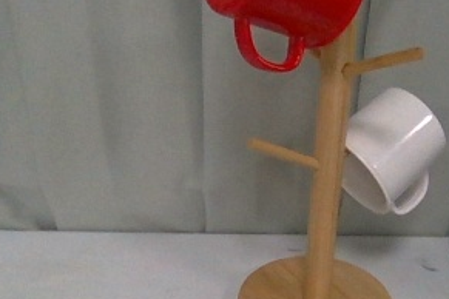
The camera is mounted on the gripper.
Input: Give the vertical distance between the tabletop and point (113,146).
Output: about 0.107 m
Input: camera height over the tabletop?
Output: about 0.344 m
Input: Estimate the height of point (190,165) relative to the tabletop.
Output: about 0.086 m
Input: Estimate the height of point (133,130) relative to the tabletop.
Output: about 0.121 m
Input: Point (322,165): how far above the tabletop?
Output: about 0.144 m
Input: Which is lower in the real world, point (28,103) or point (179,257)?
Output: point (179,257)
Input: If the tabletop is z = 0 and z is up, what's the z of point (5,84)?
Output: about 0.160 m
